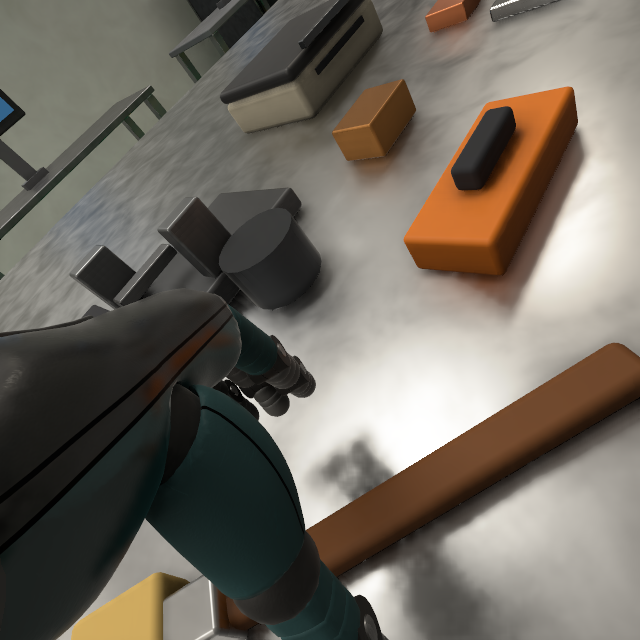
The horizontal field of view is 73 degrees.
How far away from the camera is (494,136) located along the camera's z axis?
0.256 metres

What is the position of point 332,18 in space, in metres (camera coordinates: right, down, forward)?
(0.016, -0.381, 0.541)

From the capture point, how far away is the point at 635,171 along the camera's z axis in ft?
0.807

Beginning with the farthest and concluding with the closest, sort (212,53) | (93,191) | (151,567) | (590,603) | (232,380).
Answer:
(212,53)
(93,191)
(151,567)
(232,380)
(590,603)

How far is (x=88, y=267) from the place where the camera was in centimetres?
39.4

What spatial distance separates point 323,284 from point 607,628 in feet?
0.817

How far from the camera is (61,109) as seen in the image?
157.14 inches

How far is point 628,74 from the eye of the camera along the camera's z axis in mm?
298

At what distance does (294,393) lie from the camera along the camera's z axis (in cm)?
20.8

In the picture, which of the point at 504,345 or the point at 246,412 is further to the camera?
the point at 504,345

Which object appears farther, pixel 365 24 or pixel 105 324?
pixel 365 24

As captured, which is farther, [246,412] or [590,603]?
[590,603]

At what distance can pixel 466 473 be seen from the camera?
0.584 feet

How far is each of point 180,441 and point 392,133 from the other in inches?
15.32

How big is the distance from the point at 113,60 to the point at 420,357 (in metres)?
5.187

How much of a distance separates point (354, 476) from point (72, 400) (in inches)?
7.12

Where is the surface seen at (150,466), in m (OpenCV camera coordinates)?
(-0.028, 0.024, 0.071)

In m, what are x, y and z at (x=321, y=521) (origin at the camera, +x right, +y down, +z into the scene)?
(0.001, 0.094, 0.200)

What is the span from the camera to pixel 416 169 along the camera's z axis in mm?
363

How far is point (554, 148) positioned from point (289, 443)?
245 mm

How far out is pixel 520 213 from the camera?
9.75 inches

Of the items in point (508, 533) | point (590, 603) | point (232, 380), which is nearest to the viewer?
point (590, 603)

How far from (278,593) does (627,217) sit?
0.250 meters
